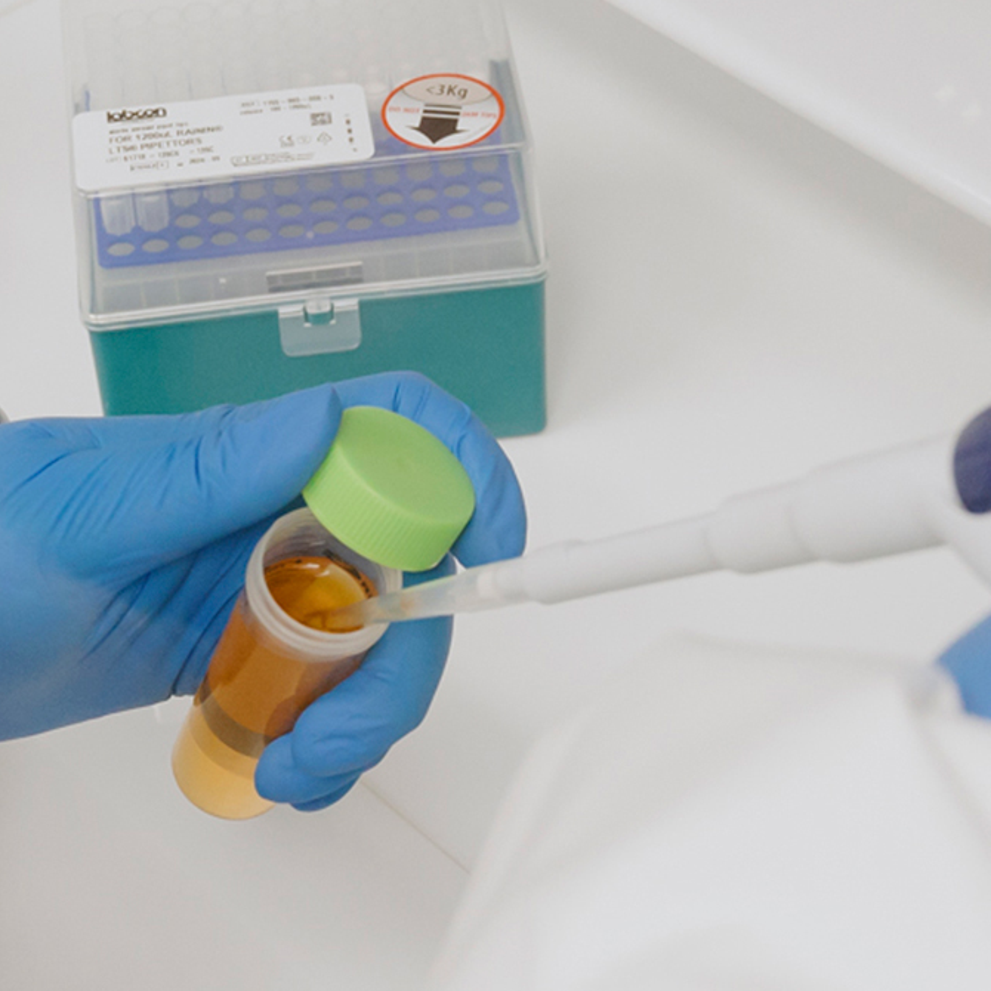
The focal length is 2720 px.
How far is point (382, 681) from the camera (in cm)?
68.9
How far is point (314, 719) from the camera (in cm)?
68.8
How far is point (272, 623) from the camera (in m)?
0.688
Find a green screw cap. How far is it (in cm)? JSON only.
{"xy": [391, 491], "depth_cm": 63.6}
